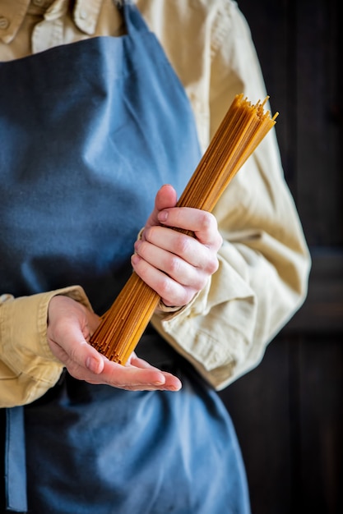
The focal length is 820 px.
Operator: Tell me the actual length of the bundle of spaghetti.
Robot: 9.6 inches
